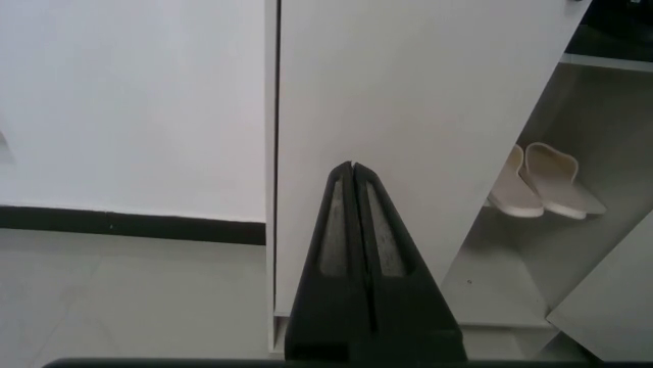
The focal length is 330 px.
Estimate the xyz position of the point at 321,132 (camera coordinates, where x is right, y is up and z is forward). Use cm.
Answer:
(-0.3, 5.1, 30.4)

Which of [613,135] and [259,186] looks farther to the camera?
[259,186]

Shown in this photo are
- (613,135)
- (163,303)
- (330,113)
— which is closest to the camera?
(330,113)

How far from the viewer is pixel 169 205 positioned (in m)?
0.72

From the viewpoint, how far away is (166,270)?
71.5 centimetres

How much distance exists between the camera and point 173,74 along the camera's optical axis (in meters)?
0.55

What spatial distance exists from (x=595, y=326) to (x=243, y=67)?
68.0 centimetres

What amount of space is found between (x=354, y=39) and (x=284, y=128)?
0.10 m

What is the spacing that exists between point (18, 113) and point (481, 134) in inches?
29.89

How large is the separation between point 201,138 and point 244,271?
0.30m

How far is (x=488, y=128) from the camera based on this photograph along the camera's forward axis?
31.3cm

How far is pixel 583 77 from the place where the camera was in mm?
553

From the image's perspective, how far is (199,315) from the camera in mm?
652

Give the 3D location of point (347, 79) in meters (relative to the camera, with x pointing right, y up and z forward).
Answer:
(0.018, 0.089, 0.274)

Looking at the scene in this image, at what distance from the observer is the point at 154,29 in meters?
0.51

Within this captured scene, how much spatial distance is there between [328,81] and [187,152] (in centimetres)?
45.9

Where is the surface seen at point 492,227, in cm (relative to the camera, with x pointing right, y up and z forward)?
(36.1, -8.5, 71.8)

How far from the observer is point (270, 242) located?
0.39m

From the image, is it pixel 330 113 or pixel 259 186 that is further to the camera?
pixel 259 186

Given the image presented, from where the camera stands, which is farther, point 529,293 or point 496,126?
point 529,293

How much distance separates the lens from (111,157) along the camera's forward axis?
652mm

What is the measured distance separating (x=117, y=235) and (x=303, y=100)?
69.1cm

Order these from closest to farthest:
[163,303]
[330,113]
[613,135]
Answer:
[330,113] → [613,135] → [163,303]
